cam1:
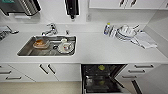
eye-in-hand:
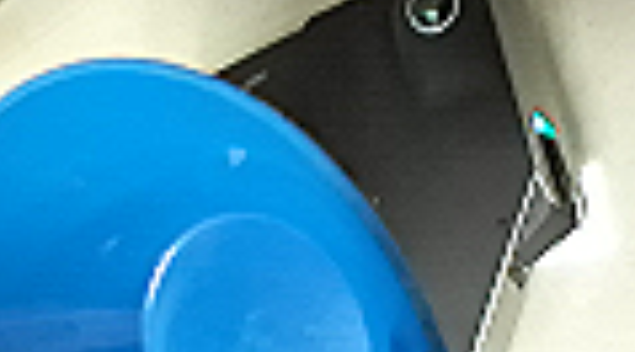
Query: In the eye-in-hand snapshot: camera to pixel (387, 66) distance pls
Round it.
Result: 52 cm
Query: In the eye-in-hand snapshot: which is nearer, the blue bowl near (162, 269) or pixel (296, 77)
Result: the blue bowl near (162, 269)
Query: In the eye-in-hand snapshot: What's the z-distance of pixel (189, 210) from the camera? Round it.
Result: 18 cm
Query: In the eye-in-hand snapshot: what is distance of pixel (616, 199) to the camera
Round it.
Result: 67 cm
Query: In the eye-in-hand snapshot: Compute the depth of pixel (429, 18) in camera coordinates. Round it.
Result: 49 cm
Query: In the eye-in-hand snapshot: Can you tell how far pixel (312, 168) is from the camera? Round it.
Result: 13 cm
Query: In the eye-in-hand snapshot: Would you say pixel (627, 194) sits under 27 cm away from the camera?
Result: no
